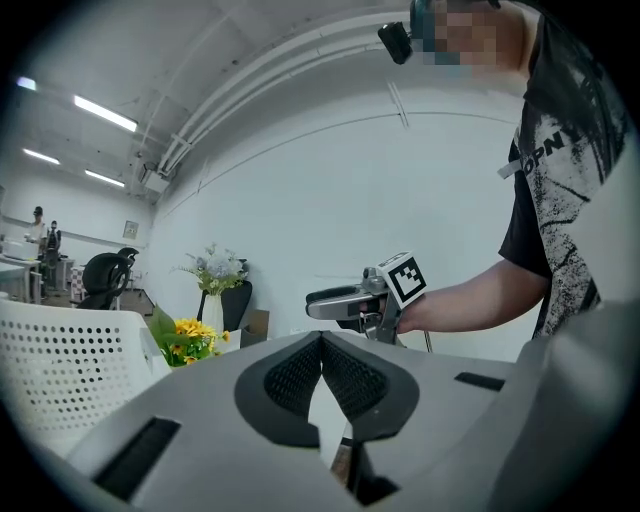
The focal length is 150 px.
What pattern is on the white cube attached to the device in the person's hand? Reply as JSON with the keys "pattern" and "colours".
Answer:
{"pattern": "square fiducial marker", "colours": ["black", "white"]}
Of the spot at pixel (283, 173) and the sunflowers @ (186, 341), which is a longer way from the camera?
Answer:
spot at pixel (283, 173)
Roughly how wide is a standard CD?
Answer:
About 12 cm across.
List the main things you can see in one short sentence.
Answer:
I can see gripper jaws, a person holding a device, a white plastic basket, yellow flowers, a vase of pale flowers, a cardboard box and black chairs.
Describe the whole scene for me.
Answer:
This is a wide-angle view from a gripper in a bright room with white walls and strip lights on the ceiling. A person on the right is holding a hand-held device, while flowers and a white container full of holes are on the left. Further back there are black chairs and someone standing near a table.
